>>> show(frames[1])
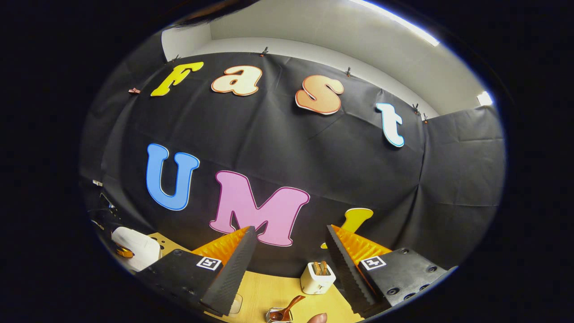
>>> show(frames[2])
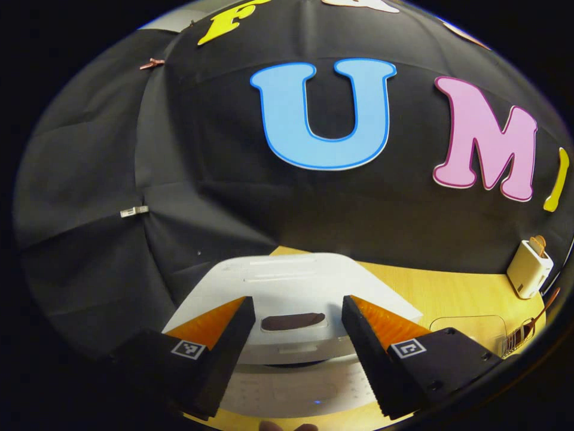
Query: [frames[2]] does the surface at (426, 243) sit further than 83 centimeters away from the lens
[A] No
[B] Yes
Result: [A] No
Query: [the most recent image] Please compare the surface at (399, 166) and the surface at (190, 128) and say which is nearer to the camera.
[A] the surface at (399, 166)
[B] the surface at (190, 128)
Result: [A] the surface at (399, 166)
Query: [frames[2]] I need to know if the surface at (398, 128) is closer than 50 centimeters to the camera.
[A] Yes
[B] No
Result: [A] Yes
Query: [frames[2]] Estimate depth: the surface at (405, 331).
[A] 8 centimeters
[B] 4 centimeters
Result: [A] 8 centimeters
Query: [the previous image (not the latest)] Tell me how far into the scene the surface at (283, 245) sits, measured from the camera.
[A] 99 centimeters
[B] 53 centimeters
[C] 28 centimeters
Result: [B] 53 centimeters
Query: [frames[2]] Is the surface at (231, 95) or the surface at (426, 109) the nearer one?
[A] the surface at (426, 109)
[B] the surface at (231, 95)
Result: [A] the surface at (426, 109)
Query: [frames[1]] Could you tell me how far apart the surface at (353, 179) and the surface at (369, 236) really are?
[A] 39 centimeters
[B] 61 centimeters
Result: [A] 39 centimeters
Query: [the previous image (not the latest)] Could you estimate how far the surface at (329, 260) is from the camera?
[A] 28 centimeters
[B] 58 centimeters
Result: [B] 58 centimeters
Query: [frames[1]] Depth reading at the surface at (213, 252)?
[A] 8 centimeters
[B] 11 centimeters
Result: [A] 8 centimeters
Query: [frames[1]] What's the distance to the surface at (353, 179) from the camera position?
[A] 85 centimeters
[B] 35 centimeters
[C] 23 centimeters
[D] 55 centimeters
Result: [D] 55 centimeters
